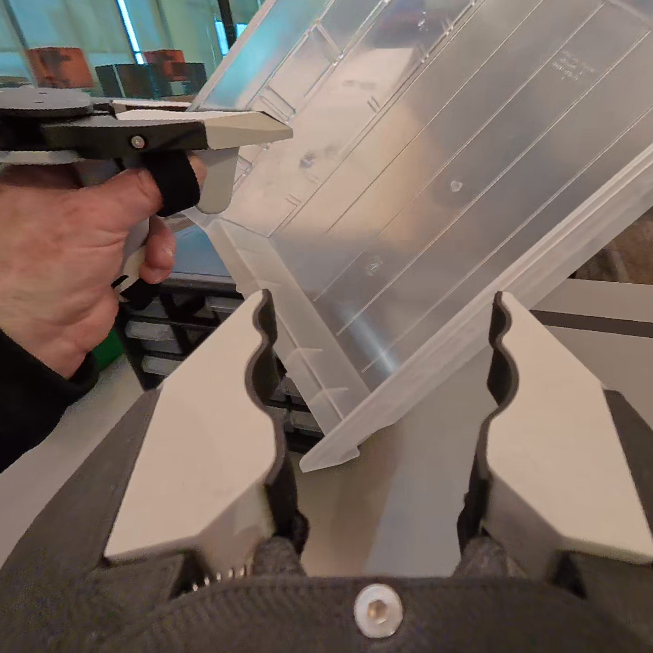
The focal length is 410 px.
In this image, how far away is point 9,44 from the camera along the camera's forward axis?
475.9 centimetres

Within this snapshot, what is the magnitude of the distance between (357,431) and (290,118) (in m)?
0.206

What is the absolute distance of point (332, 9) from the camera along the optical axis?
242 mm

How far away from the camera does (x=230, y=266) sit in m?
0.282

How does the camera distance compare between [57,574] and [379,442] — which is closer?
[57,574]

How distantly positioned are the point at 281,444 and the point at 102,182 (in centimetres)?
22.2

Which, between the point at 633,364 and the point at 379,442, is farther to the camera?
the point at 633,364

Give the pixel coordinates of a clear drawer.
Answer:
(465, 138)

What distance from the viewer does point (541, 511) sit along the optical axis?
0.197ft

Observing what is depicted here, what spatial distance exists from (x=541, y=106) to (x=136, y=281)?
0.276 metres

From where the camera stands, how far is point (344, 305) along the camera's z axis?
28.2cm

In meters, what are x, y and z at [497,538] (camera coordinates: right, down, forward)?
(0.031, 0.038, 0.069)

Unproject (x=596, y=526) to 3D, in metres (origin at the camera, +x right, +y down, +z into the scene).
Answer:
(0.042, 0.031, 0.057)

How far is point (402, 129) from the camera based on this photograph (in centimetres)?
26.6

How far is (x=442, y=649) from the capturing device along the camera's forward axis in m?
0.044

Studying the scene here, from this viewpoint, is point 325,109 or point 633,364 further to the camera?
point 633,364

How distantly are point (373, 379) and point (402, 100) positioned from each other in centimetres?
18.4

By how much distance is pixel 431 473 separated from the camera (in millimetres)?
423
